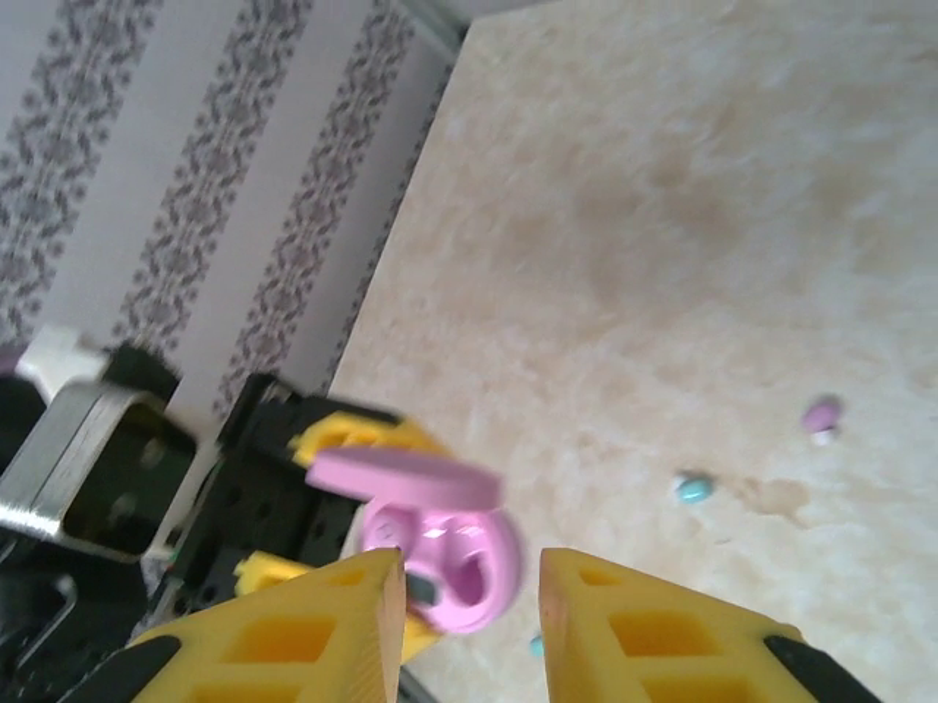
camera-to-pink lid distance: 5.7 inches
the pink lid L-R distance from jaws: 0.6 inches to the left
